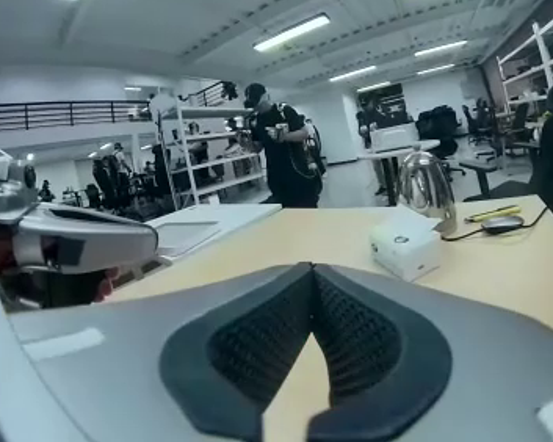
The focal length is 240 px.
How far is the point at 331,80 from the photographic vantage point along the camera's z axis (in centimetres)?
443.2

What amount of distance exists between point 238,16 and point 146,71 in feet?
5.92

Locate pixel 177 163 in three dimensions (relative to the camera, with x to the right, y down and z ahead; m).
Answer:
(-1.541, -0.814, 3.548)

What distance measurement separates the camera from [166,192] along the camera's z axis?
3.89 meters

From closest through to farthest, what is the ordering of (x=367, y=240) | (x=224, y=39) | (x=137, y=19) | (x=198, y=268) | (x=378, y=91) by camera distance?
(x=367, y=240)
(x=198, y=268)
(x=137, y=19)
(x=224, y=39)
(x=378, y=91)

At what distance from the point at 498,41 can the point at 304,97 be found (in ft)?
14.94

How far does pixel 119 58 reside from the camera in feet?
9.13

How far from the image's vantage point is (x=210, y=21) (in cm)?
238.6

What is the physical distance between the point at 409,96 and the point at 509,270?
5138mm

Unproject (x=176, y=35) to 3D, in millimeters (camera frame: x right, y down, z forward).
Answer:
(-1532, -2444, 2586)

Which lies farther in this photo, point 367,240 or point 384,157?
point 384,157

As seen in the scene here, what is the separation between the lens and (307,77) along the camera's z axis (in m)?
4.53

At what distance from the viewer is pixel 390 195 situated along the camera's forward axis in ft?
8.10

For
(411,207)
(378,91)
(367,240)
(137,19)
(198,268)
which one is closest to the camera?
(411,207)

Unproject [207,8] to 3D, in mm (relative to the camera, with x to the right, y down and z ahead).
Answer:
(-953, -2424, 2092)

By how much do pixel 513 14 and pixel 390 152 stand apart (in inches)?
164.55

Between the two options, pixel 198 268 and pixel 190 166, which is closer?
pixel 198 268

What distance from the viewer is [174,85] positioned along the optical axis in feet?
15.44

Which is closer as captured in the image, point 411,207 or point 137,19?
point 411,207

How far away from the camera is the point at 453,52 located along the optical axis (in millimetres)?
3074

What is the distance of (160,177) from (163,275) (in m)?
3.64

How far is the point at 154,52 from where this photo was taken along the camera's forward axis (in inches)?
118.92

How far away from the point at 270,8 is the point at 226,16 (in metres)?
0.61
